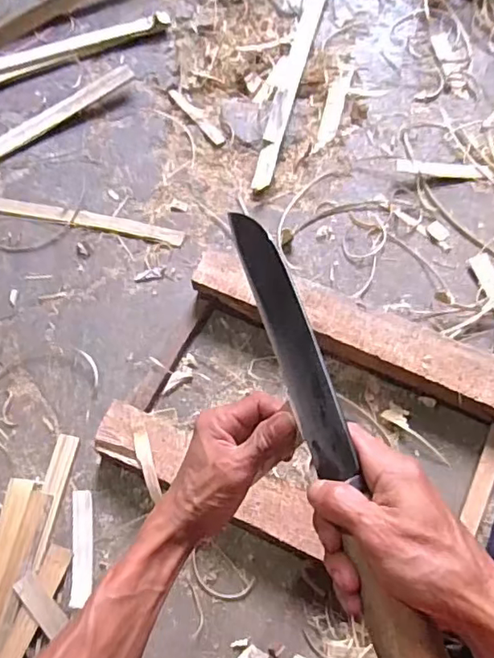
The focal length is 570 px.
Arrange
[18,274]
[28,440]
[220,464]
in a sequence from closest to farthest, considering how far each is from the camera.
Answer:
[220,464] < [28,440] < [18,274]

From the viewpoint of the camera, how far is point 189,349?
26.50 inches

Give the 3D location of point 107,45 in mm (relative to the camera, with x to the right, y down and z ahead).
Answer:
(-206, -408, 893)

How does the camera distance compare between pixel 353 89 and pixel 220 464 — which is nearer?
pixel 220 464

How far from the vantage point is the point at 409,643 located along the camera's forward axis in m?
0.272

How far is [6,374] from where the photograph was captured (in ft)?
2.162

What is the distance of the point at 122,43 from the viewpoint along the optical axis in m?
0.895

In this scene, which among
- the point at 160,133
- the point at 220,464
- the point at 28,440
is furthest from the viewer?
the point at 160,133

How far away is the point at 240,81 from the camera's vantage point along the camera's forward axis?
87.8cm

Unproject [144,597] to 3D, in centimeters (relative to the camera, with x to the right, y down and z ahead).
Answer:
(-6.4, 16.7, 33.4)

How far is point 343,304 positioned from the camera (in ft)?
2.106

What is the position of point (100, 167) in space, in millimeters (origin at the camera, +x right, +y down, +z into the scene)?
(-198, -212, 796)

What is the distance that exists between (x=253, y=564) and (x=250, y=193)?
46.6 cm

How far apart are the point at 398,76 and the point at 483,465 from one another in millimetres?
549

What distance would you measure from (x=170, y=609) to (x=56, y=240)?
46.9 cm

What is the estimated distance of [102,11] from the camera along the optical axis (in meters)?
0.915

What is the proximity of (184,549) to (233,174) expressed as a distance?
1.821ft

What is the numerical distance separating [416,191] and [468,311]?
175 millimetres

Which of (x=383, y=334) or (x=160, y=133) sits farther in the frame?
(x=160, y=133)

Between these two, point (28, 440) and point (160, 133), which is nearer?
point (28, 440)

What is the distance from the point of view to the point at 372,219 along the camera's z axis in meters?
0.746

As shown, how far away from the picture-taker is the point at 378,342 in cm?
62.1

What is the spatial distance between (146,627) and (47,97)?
0.757 m
